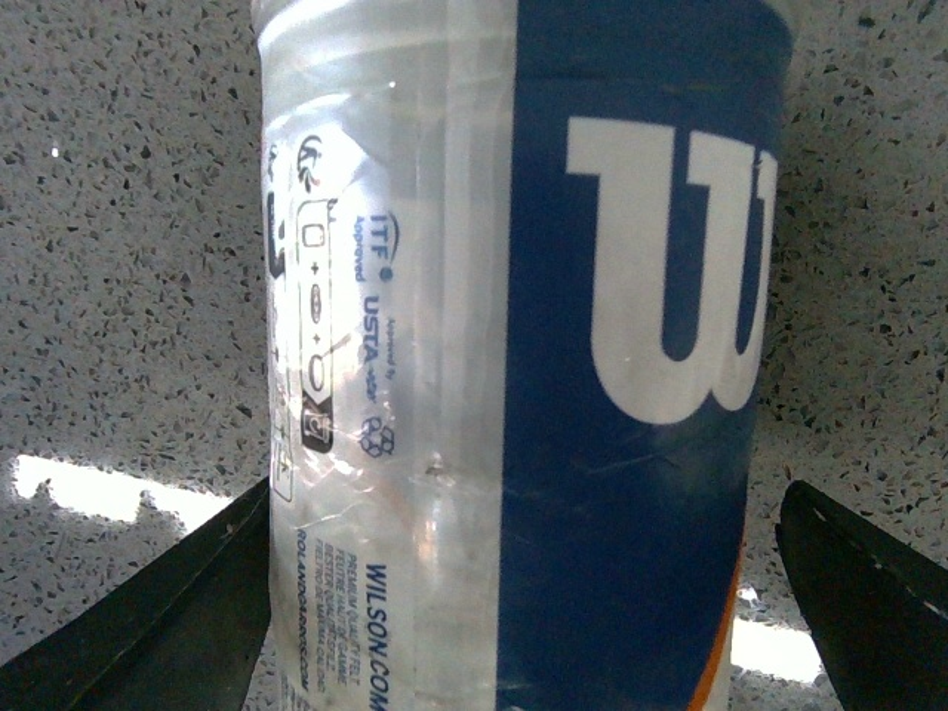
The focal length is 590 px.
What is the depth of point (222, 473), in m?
0.15
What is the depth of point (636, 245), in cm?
6.3
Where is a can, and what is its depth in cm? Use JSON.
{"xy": [519, 193], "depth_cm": 6.1}
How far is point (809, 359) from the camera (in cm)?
12.3
